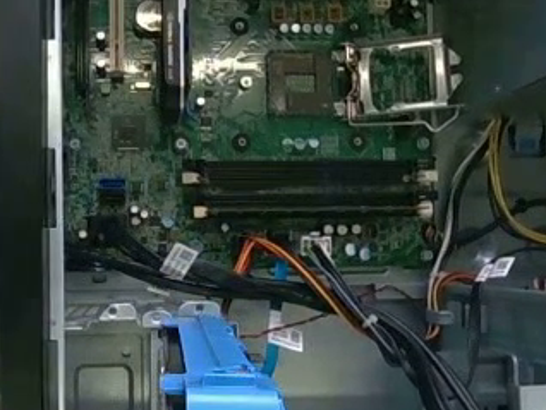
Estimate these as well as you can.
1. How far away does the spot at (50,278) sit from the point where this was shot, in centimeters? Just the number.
25.9
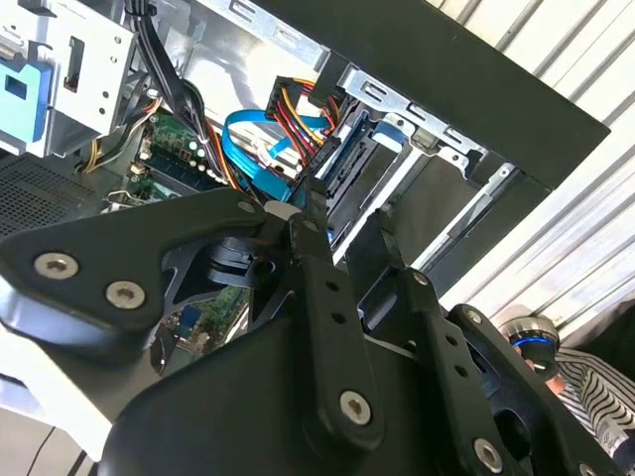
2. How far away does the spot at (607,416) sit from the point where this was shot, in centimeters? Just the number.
64.0
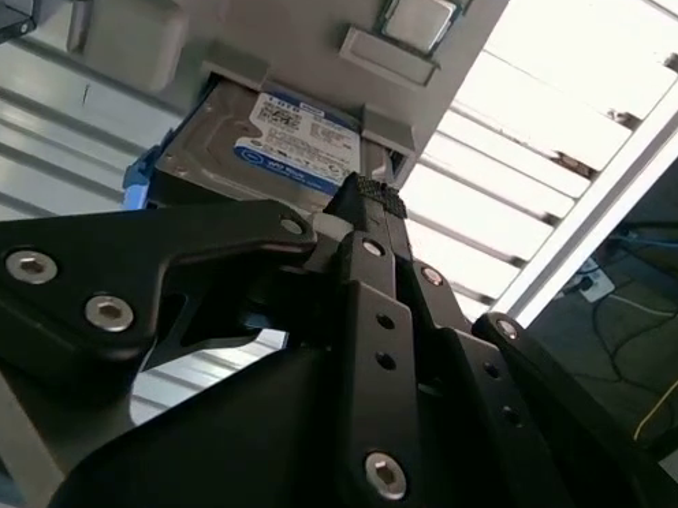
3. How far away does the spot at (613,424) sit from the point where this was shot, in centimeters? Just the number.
10.6
